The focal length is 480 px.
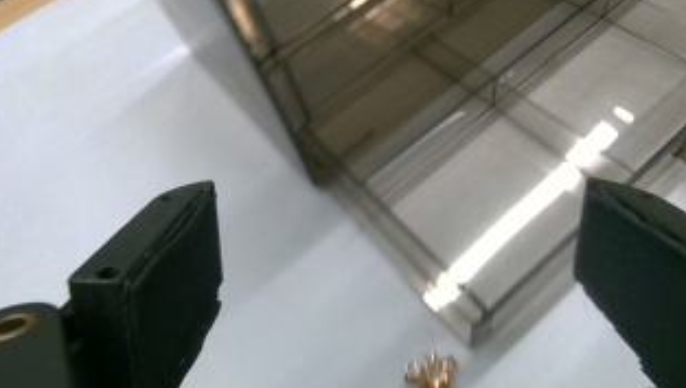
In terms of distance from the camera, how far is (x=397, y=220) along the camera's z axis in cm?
19.0

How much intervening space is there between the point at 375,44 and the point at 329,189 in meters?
0.065

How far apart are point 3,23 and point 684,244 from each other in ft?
1.533

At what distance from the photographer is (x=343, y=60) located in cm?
16.5

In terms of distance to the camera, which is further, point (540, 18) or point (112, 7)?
point (112, 7)

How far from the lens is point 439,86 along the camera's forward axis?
21.1 centimetres

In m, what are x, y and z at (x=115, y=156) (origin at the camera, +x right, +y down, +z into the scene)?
(-0.117, -0.019, 0.244)

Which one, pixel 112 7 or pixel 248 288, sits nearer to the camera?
pixel 248 288

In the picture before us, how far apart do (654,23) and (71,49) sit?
33.0 cm

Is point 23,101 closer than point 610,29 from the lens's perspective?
No

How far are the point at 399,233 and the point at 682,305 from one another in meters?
0.122

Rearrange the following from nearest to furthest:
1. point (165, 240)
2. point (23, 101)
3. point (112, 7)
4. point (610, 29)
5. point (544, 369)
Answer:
point (165, 240), point (544, 369), point (610, 29), point (23, 101), point (112, 7)

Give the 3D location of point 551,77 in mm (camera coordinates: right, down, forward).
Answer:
(93, -52, 209)

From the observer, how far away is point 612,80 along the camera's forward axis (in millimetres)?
201

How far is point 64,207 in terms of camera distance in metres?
0.234

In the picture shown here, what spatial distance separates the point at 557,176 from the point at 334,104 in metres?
0.091

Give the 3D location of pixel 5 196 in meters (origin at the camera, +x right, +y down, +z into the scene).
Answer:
(-0.175, 0.001, 0.247)

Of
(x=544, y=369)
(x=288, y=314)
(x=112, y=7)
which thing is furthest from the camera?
(x=112, y=7)

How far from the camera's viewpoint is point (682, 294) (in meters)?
0.069

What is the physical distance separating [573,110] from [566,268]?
0.071 m

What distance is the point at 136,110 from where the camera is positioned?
25.8 cm

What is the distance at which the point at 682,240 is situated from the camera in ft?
0.228

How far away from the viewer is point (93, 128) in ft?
0.849
